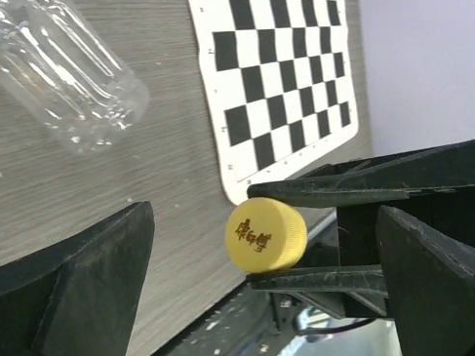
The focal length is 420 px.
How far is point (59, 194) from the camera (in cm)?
27.7
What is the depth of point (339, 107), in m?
0.63
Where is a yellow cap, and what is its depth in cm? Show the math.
Location: (265, 234)
Edges: (225, 235), (306, 235)
Apparent span = 306 - 225 = 81 px
Physical span ≈ 3.1 cm
Depth = focal length × physical span / apparent span = 420 × 3.1 / 81 = 16.1 cm
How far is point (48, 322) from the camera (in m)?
0.08
